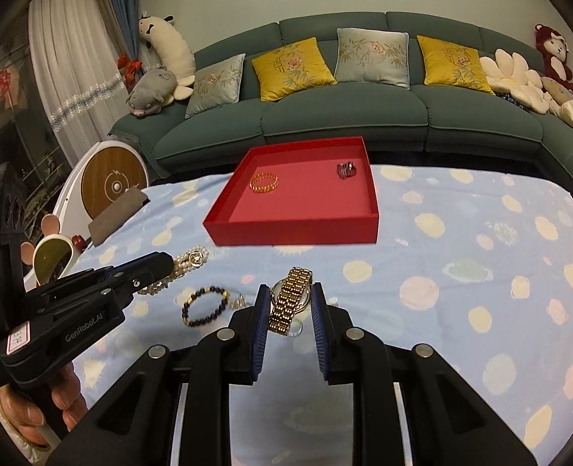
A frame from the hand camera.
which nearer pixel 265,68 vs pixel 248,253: pixel 248,253
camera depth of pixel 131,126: 105 centimeters
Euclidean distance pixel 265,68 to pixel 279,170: 101 centimeters
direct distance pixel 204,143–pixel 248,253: 90 centimeters
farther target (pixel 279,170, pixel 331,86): pixel 331,86
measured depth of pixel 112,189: 95 centimeters
